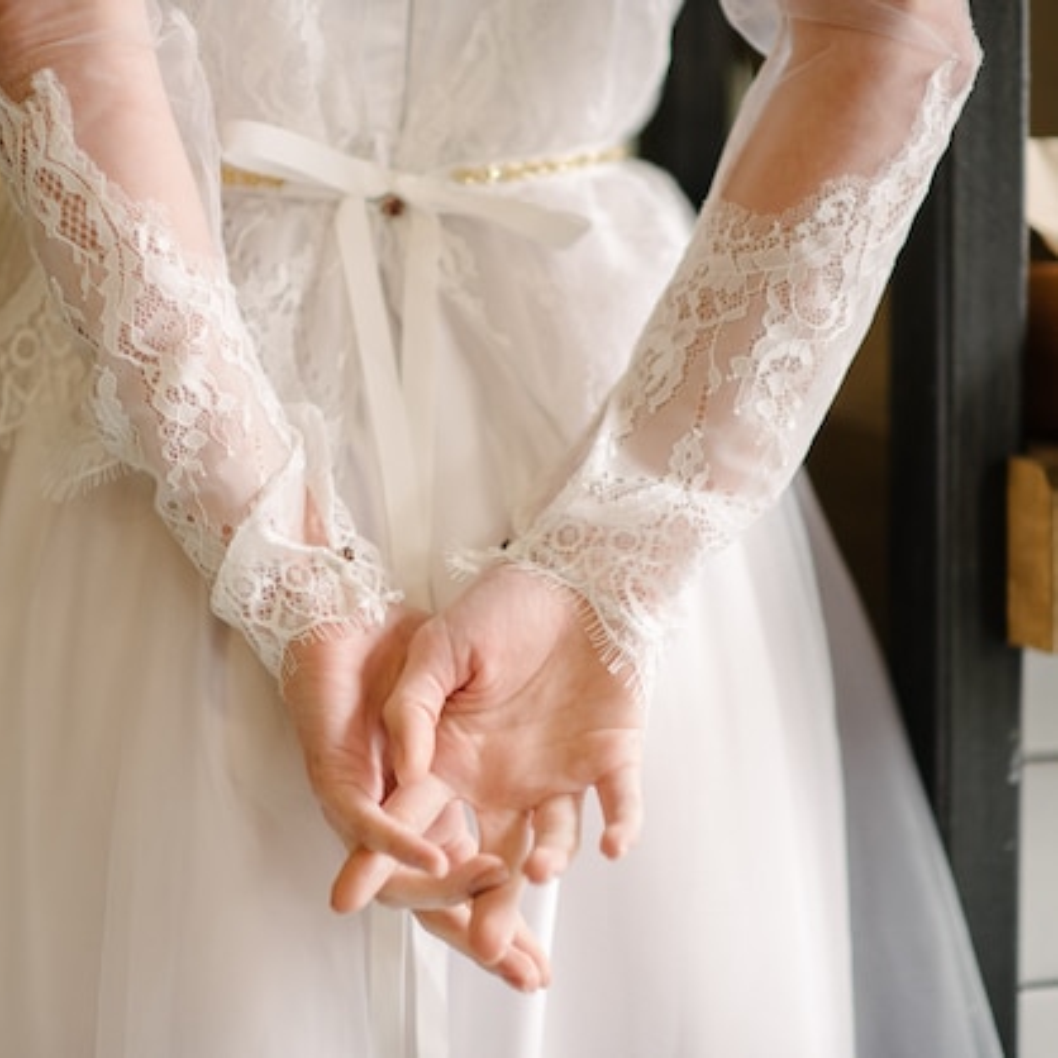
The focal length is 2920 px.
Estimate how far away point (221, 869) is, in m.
1.251
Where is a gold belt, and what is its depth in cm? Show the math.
Location: (461, 170)
Edge pixels: (224, 180), (628, 155)
Size in the image = sqrt((628 - 224)**2 + (180 - 155)**2) = 405 px
Actual size ~ 18.9 cm
Depth = focal length * actual size / size in the image = 2920 * 18.9 / 405 = 136.3 cm
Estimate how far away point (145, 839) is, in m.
1.272
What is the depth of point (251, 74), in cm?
132.3
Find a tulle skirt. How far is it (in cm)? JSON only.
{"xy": [218, 864], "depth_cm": 125.2}
